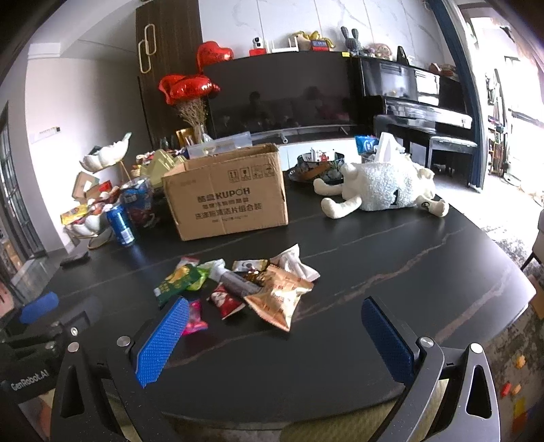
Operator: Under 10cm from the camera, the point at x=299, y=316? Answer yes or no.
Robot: no
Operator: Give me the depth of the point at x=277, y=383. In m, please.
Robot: approx. 0.181m
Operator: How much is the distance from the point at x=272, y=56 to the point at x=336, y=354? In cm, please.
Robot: approx. 186.0cm
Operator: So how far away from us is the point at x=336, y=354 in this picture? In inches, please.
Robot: approx. 7.8in
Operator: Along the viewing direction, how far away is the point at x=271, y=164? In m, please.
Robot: approx. 0.351m
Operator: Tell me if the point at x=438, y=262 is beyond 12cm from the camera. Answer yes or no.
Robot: yes
